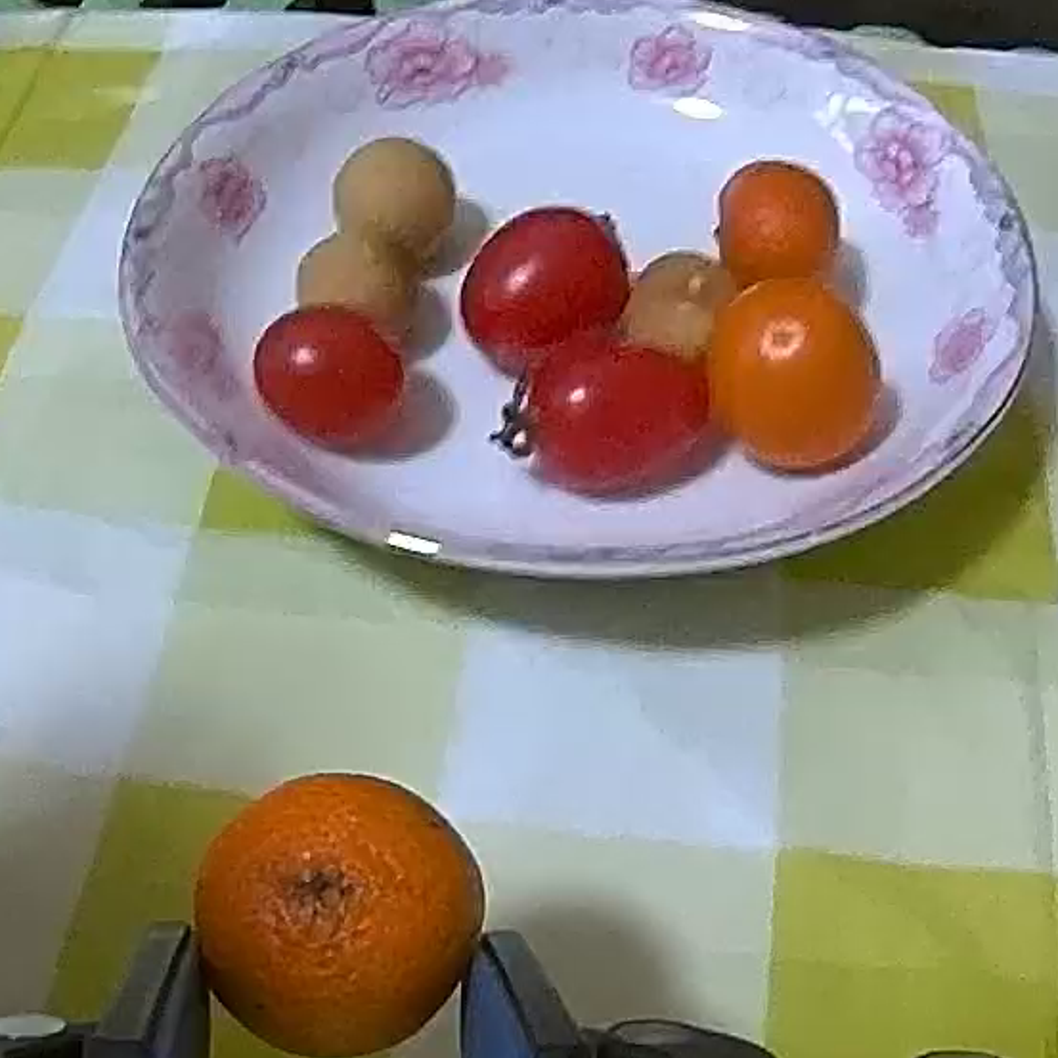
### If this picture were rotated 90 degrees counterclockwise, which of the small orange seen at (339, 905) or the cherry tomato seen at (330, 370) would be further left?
The cherry tomato

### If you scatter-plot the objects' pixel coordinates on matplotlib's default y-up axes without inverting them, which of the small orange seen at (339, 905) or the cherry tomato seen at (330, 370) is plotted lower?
The cherry tomato

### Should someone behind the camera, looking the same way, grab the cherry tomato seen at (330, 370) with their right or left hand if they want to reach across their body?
Right

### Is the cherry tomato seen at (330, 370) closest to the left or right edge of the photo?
Left

